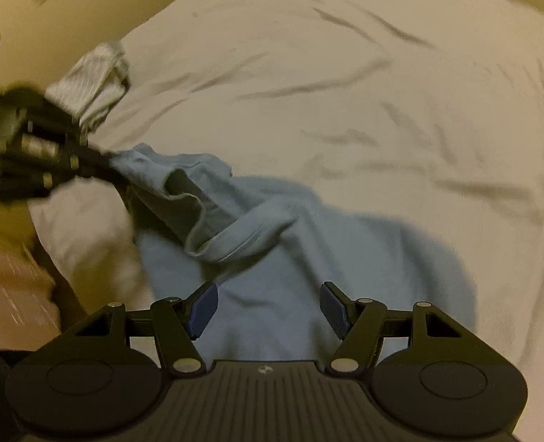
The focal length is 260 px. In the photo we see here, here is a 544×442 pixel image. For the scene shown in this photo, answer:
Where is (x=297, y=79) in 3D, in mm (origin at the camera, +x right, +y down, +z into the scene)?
(36, -197, 328)

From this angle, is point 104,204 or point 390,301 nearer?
point 390,301

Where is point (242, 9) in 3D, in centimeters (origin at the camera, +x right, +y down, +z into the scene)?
(-6.2, -47.9, 45.2)

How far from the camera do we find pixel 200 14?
500mm

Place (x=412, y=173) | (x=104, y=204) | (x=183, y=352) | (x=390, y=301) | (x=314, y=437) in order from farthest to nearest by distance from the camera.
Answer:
(x=104, y=204) → (x=412, y=173) → (x=390, y=301) → (x=183, y=352) → (x=314, y=437)

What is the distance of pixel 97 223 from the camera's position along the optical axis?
1.032 ft

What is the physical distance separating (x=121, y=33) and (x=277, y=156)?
69.36 inches

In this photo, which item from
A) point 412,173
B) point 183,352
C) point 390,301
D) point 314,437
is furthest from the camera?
point 412,173

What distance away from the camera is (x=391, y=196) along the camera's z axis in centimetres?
23.5

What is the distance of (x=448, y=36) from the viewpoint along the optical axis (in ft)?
0.99

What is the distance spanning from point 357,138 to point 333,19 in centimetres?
29.7

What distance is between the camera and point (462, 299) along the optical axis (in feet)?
0.58

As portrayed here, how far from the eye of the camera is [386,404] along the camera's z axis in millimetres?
40

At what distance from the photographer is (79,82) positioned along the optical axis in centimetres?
37.2

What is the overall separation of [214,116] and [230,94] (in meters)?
0.04

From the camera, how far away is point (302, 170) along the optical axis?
26.7 centimetres

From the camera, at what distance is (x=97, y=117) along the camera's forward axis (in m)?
0.42

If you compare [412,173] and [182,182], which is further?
[412,173]

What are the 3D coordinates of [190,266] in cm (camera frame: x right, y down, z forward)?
(-7.1, 4.0, 22.0)

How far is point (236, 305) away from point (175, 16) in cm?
79.0

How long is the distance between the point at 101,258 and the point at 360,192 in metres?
0.32

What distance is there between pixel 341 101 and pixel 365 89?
0.04 m

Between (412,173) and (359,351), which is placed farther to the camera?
(412,173)
